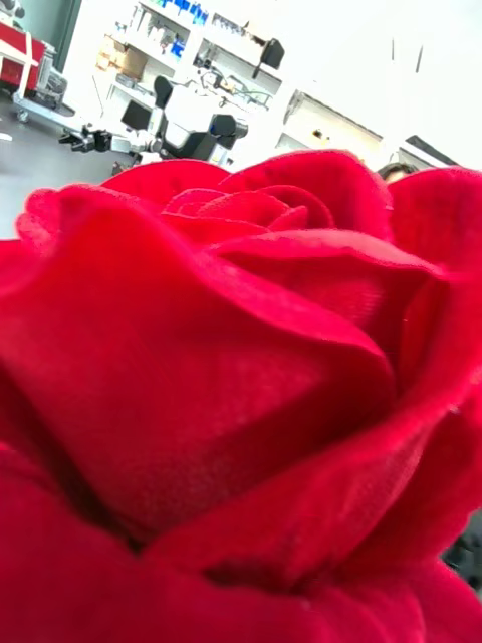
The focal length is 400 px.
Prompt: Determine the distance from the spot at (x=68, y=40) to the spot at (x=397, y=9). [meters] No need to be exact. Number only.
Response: 4.88

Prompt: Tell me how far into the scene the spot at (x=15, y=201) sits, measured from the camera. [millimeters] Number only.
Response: 2930

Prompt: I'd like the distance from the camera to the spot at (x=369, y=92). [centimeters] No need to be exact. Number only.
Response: 493

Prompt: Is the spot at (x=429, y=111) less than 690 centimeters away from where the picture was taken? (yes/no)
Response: Yes

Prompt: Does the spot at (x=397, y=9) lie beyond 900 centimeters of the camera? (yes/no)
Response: No

